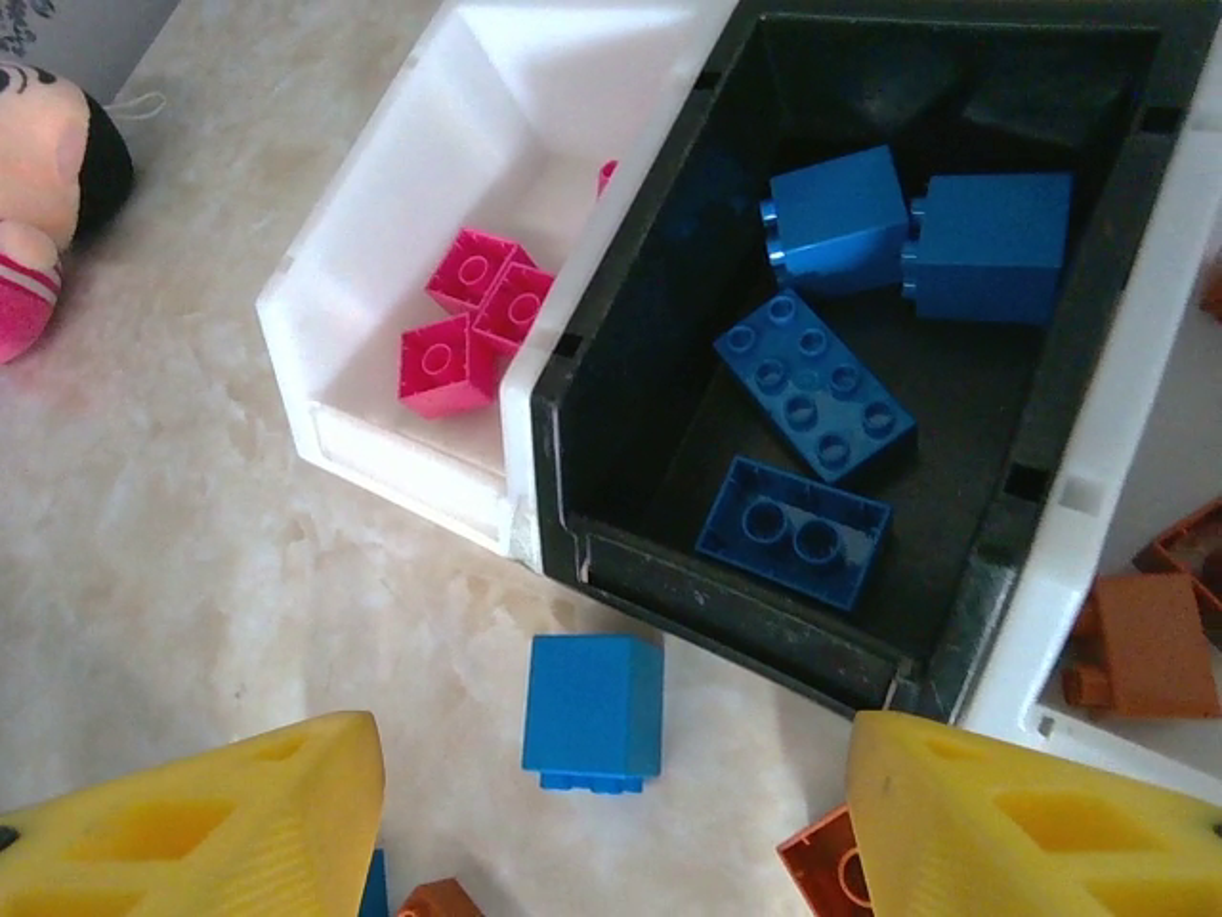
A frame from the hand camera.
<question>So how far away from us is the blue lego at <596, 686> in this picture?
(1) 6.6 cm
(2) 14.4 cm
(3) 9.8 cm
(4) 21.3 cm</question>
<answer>(4) 21.3 cm</answer>
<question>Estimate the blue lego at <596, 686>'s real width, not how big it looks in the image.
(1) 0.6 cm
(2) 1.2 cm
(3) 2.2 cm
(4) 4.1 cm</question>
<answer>(4) 4.1 cm</answer>
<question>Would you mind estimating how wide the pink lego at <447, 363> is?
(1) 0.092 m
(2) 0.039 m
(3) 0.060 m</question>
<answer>(2) 0.039 m</answer>
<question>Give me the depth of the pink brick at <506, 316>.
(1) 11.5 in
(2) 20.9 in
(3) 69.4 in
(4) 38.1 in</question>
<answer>(1) 11.5 in</answer>
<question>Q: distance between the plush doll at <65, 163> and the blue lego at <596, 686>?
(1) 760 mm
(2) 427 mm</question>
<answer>(2) 427 mm</answer>
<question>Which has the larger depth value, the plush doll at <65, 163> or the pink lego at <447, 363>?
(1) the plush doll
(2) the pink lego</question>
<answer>(1) the plush doll</answer>
